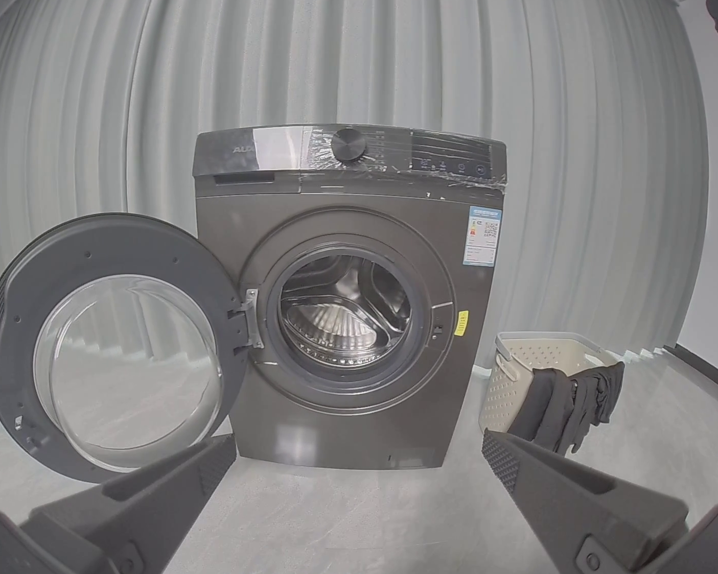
| depth at the spot at pixel x=375, y=361 | 62 centimetres |
| Distance (the spot at pixel x=296, y=474, the spot at pixel x=431, y=238) | 70 centimetres |
| measured distance the spot at pixel x=375, y=361 to the spot at pixel x=306, y=117 | 84 centimetres |
| the spot at pixel x=431, y=238 distance from lens | 47 centimetres |
| the spot at pixel x=363, y=60 z-depth | 80 centimetres |
| estimated 3D distance, the spot at pixel x=540, y=260 to the spot at pixel x=502, y=249 | 21 centimetres |
